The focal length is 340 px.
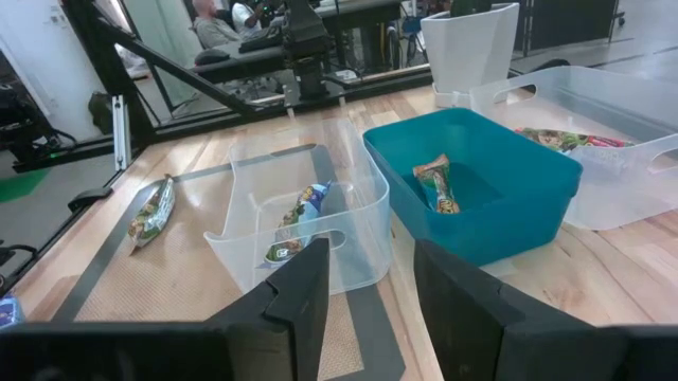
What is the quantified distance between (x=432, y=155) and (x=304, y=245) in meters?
0.235

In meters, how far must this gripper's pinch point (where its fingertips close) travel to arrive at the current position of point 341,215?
0.124

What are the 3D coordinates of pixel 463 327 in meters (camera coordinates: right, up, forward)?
(0.027, -0.029, 0.073)

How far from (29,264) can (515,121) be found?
2.137ft

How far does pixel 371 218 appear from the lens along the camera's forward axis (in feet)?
0.794

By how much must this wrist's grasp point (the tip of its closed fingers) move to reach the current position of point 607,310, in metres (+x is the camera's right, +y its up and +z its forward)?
(0.169, -0.060, 0.119)

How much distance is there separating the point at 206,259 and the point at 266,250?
0.148m

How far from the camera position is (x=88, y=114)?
3.285 metres

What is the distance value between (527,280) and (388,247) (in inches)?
4.21

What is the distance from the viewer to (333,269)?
266 millimetres

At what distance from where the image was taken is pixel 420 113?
611 millimetres

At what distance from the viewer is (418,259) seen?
0.329 feet

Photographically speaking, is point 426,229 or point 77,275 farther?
point 77,275

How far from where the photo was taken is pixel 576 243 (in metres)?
0.280

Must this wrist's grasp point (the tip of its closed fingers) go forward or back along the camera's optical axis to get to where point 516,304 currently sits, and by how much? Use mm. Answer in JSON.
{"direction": "back", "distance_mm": 44}

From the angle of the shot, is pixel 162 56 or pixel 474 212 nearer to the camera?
pixel 474 212

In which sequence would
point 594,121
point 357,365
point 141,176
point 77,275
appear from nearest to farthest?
point 357,365 < point 77,275 < point 594,121 < point 141,176

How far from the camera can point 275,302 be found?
0.066m

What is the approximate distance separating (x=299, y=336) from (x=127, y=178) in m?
0.648

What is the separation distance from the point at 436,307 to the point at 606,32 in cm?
502.5

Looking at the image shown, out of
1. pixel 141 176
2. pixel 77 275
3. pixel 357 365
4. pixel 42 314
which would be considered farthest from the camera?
pixel 141 176

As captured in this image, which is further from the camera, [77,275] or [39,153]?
[39,153]

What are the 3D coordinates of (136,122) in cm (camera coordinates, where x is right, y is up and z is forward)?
(-41.8, 14.6, 70.8)

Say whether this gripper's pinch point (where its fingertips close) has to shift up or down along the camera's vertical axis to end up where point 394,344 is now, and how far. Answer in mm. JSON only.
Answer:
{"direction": "down", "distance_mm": 85}

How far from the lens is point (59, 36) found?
303.3cm

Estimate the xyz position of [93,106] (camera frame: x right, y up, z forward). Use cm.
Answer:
(-235.1, 83.0, 328.2)

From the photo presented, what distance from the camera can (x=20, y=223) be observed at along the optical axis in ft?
1.705
